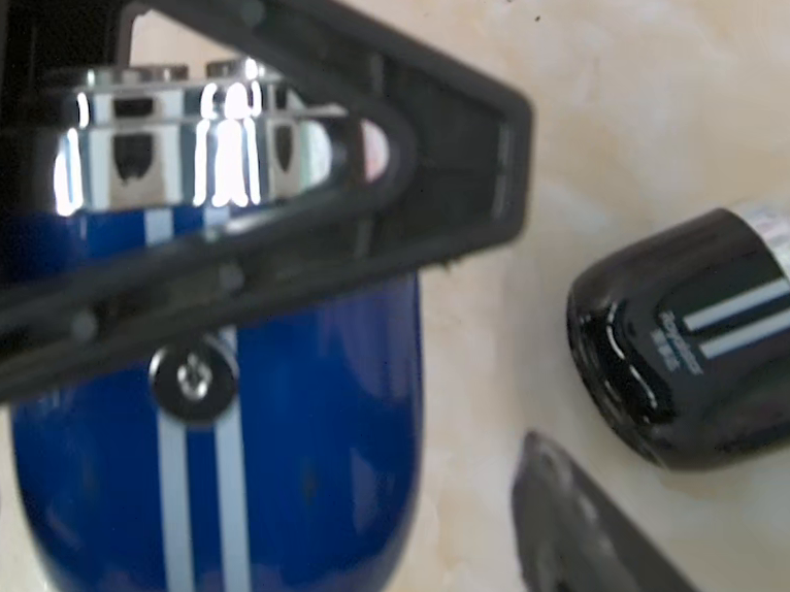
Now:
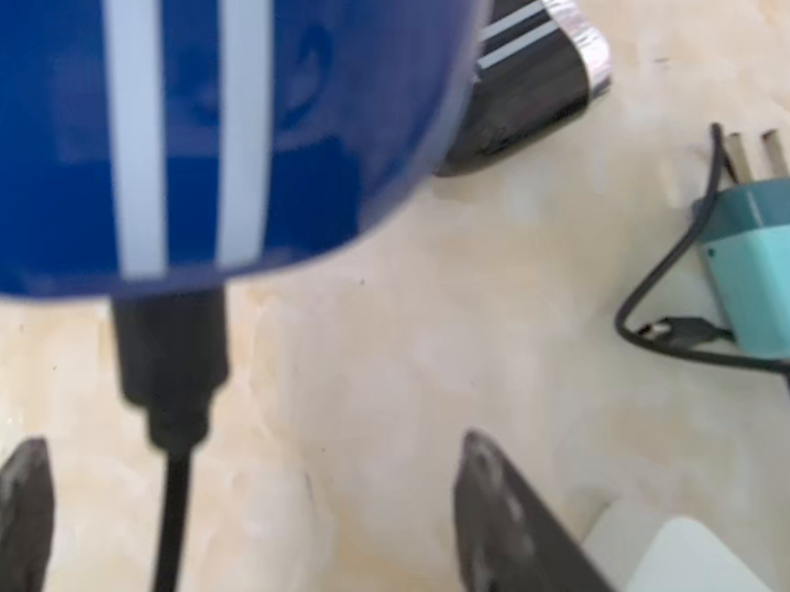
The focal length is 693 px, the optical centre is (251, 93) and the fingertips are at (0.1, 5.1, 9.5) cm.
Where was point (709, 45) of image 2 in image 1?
out of view
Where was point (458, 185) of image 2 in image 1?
[688, 479]
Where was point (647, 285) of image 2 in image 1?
out of view
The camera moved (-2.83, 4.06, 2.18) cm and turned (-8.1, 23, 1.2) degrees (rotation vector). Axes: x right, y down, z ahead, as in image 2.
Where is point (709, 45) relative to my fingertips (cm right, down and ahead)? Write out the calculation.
Match in image 1: out of view, so can't triangulate
Depth by eye ≈ 24.9 cm
Right of the camera = (x - centre x) * depth / focal length = (709 - 251) * 24.9 / 693 = 16.5 cm
Down from the camera = (y - centre y) * depth / focal length = (45 - 93) * 24.9 / 693 = -1.7 cm
From the fingertips = (right, down, depth) - fingertips = (16.5, -1.7, 24.9) - (0.1, 5.1, 9.5) = (16.4, -6.8, 15.4) cm
Would closing now pinch that exact spot? no
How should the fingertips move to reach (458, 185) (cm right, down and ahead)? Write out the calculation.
Match in image 1: (688, 479)
Lens distortion: small, but non-square pixels can throw off triangulation
Depth by eye ≈ 21.9 cm
Right of the camera ≈ 6.5 cm
Down from the camera ≈ 2.7 cm
From the fingertips = (right, down, depth) - fingertips = (6.5, 2.7, 21.9) - (0.1, 5.1, 9.5) = (6.4, -2.4, 12.4) cm
Would closing now pinch that exact spot? no
